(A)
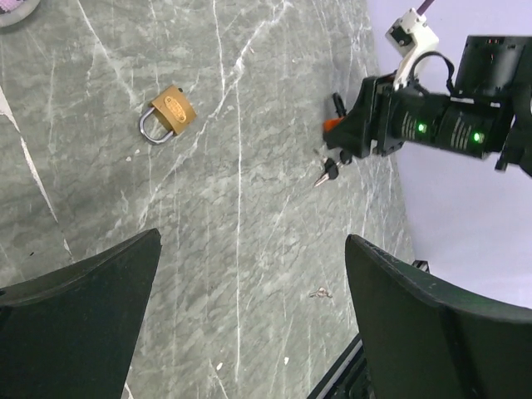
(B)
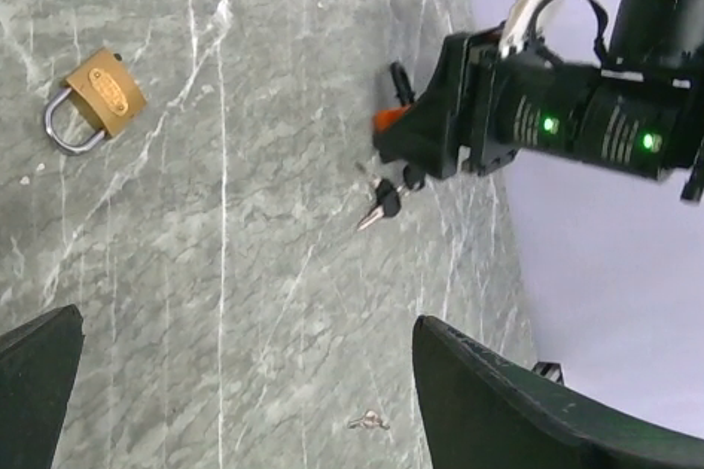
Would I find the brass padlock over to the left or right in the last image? left
